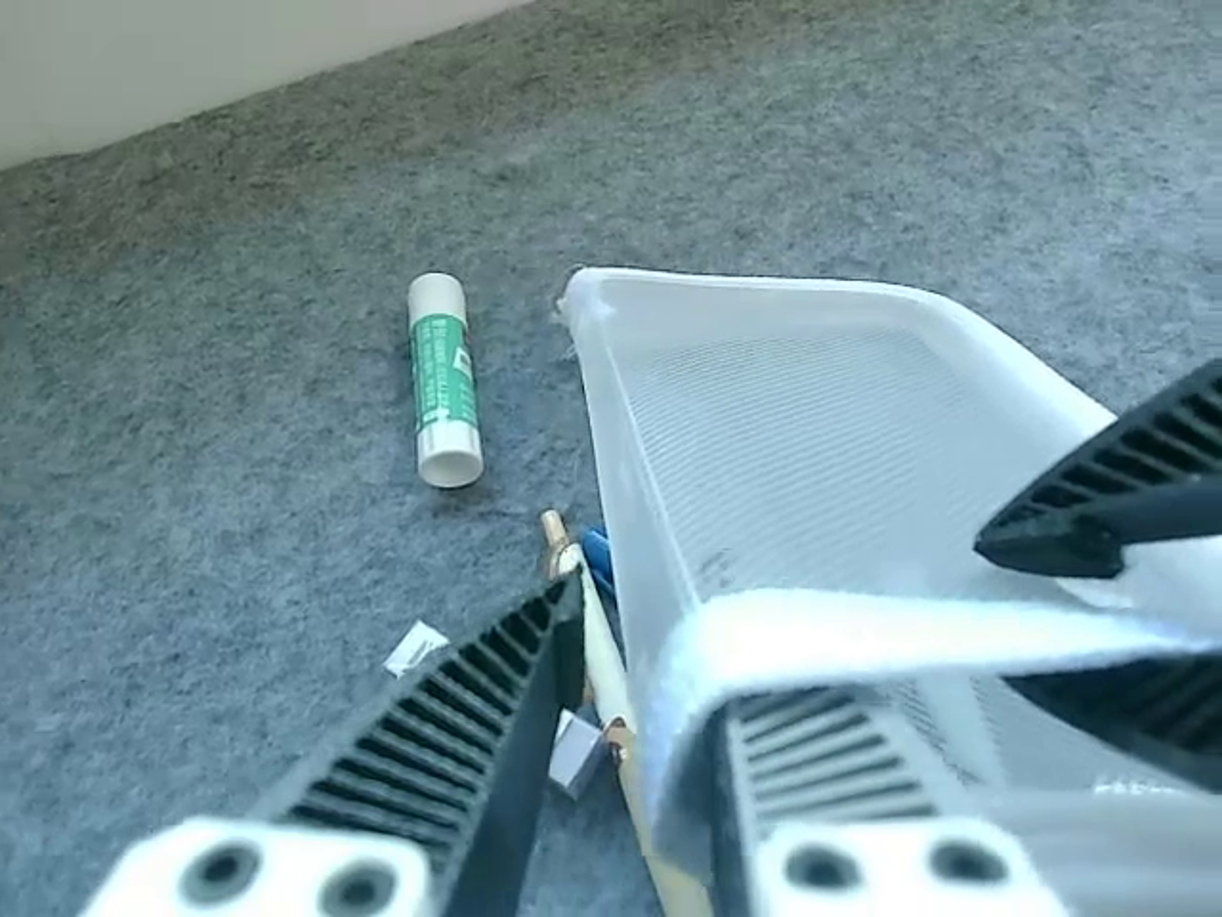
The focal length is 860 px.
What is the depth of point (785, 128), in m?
0.359
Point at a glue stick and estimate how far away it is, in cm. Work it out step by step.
Position in the image: (447, 449)
Endpoints: (414, 383), (471, 378)
Span in the image = sqrt((471 - 414)^2 + (383 - 378)^2) = 57 px
Real span: about 1.8 cm
Depth = focal length * real span / span in the image = 860 * 1.8 / 57 = 27.2 cm
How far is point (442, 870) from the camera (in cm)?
8.0
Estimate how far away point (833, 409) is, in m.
0.235
